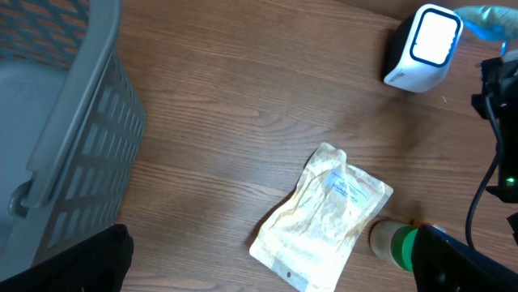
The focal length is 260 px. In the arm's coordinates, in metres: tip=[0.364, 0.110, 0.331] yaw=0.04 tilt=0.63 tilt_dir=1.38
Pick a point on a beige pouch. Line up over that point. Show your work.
Beige pouch: pixel (310, 231)
Going straight down, the gripper lands at: (224, 200)
Offset right in the image ≈ 0.135 m
Offset up in the image ≈ -0.046 m
Image right, in the arm's axes = (cos(yaw), sin(yaw)) = (cos(0.04), sin(0.04)) = (0.999, 0.040)
Image up, in the arm's axes = (-sin(yaw), cos(yaw)) = (-0.040, 0.999)
Move = offset right × image right + offset up × image up = 0.135 × (0.999, 0.040) + (-0.046) × (-0.040, 0.999) = (0.137, -0.041) m
Goal = tip + move = (0.364, 0.110) + (0.137, -0.041) = (0.501, 0.069) m
Length of the move = √(0.137² + (-0.041)²) = 0.143 m
Lined up before the move (within 0.02 m)? 0.143 ≥ 0.02, so no
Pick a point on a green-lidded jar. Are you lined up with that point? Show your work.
Green-lidded jar: pixel (392, 234)
Going straight down, the gripper lands at: (224, 200)
Offset right in the image ≈ 0.248 m
Offset up in the image ≈ -0.047 m
Image right, in the arm's axes = (cos(yaw), sin(yaw)) = (cos(0.04), sin(0.04)) = (0.999, 0.040)
Image up, in the arm's axes = (-sin(yaw), cos(yaw)) = (-0.040, 0.999)
Move = offset right × image right + offset up × image up = 0.248 × (0.999, 0.040) + (-0.047) × (-0.040, 0.999) = (0.250, -0.037) m
Goal = tip + move = (0.364, 0.110) + (0.250, -0.037) = (0.614, 0.073) m
Length of the move = √(0.250² + (-0.037)²) = 0.253 m
Lined up (within 0.02 m)? 0.253 ≥ 0.02, so no
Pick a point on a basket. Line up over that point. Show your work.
Basket: pixel (73, 116)
Going straight down, the gripper lands at: (224, 200)
Offset right in the image ≈ -0.102 m
Offset up in the image ≈ 0.060 m
Image right, in the arm's axes = (cos(yaw), sin(yaw)) = (cos(0.04), sin(0.04)) = (0.999, 0.040)
Image up, in the arm's axes = (-sin(yaw), cos(yaw)) = (-0.040, 0.999)
Move = offset right × image right + offset up × image up = -0.102 × (0.999, 0.040) + 0.060 × (-0.040, 0.999) = (-0.104, 0.056) m
Goal = tip + move = (0.364, 0.110) + (-0.104, 0.056) = (0.260, 0.166) m
Length of the move = √((-0.104)² + 0.056²) = 0.118 m
Lined up before the move (within 0.02 m)? 0.118 ≥ 0.02, so no
